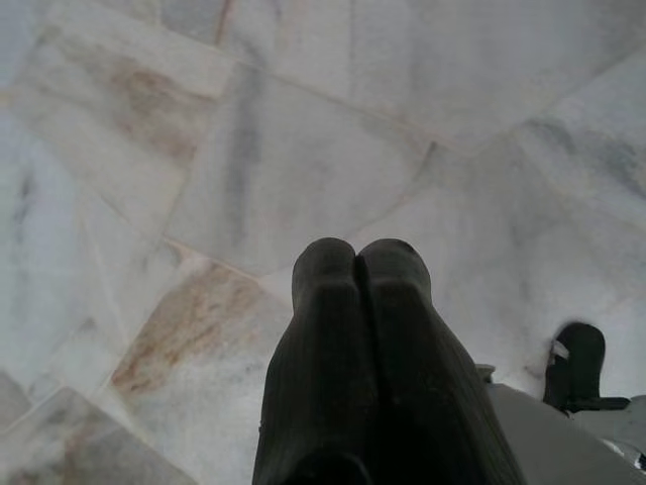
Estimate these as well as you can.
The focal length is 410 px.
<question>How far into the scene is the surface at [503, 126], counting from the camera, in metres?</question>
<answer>Depth: 0.620 m.</answer>
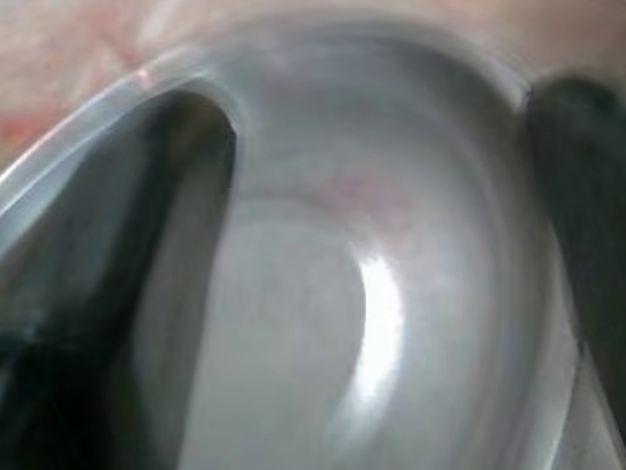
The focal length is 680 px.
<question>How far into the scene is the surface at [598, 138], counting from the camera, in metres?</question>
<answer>Depth: 0.071 m.</answer>
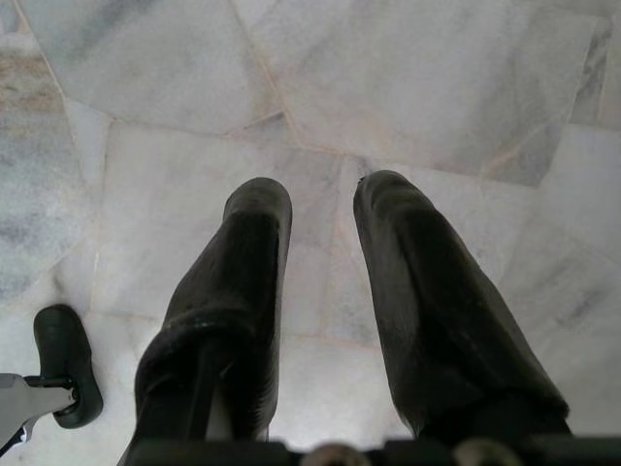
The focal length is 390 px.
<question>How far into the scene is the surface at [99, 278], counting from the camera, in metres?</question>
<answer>Depth: 0.626 m.</answer>
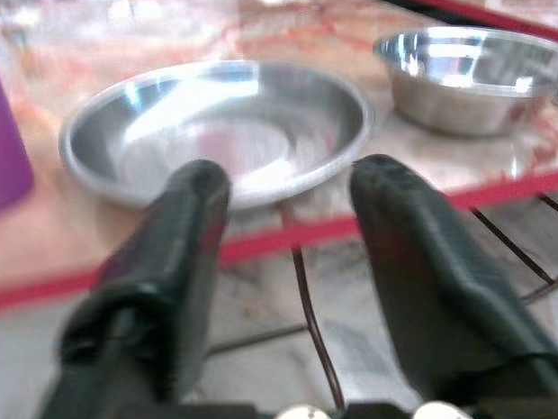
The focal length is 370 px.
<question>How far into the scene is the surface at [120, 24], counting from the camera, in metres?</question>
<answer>Depth: 0.494 m.</answer>
